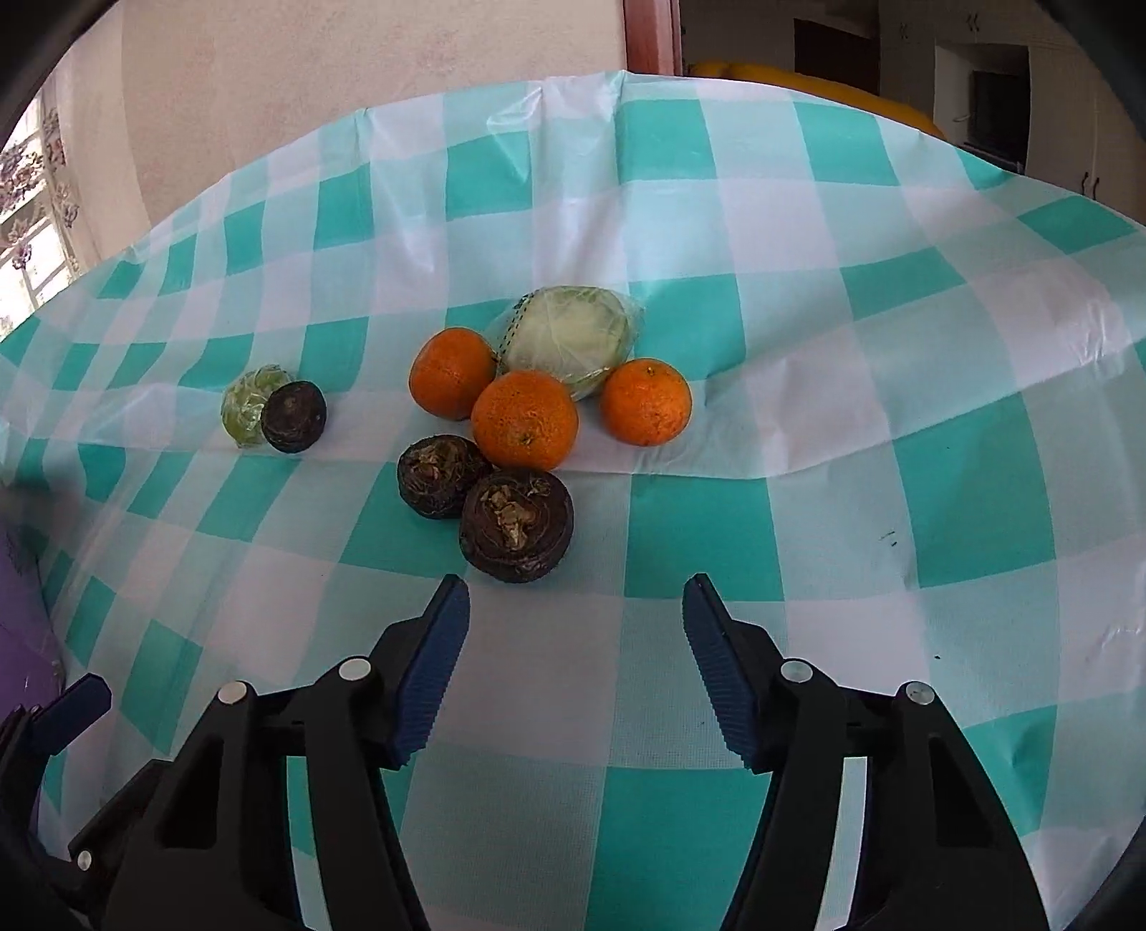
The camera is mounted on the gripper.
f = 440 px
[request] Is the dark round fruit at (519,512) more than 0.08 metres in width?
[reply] No
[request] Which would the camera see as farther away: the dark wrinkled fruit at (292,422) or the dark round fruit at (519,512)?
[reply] The more distant is the dark wrinkled fruit.
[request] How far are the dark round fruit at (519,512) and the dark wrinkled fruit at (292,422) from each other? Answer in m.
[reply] I get 0.149 metres.
